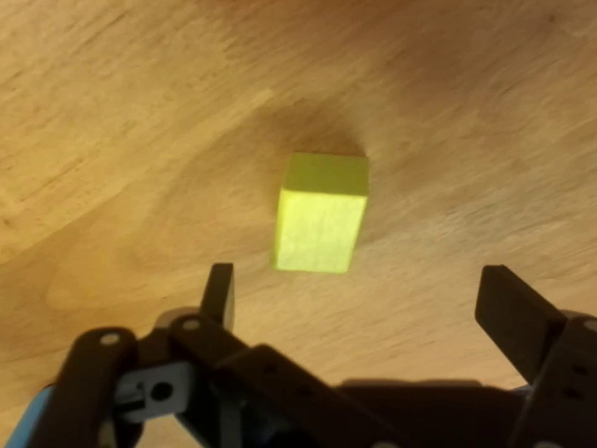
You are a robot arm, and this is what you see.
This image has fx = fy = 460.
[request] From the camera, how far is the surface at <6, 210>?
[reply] 17.5 cm.
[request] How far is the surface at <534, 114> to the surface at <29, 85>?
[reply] 17.5 cm.
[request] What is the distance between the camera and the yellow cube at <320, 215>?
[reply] 15.4 cm.
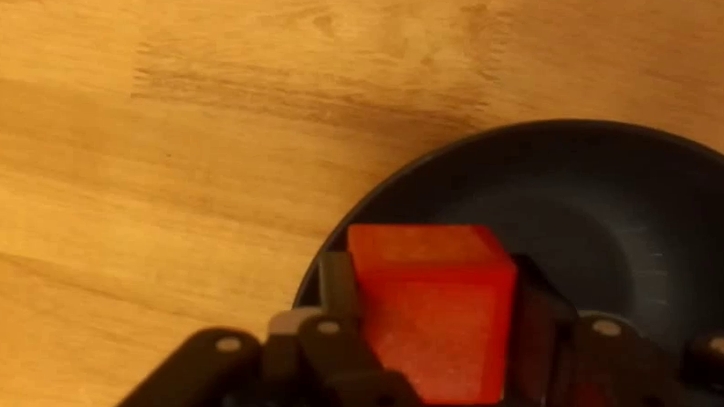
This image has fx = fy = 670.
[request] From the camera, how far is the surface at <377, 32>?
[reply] 25.0 cm.
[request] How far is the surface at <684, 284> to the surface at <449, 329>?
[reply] 14.3 cm.
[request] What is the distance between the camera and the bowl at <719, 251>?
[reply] 23.5 cm.
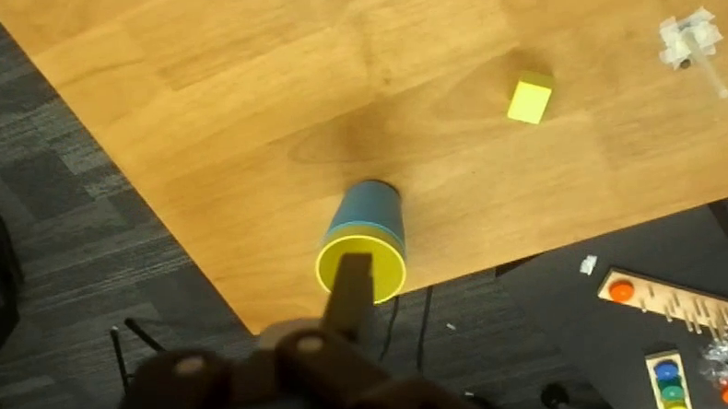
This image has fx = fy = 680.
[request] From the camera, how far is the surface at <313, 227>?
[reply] 70.2 cm.
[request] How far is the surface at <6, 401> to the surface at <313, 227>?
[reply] 195.8 cm.
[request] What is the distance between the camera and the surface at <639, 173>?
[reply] 61.6 cm.
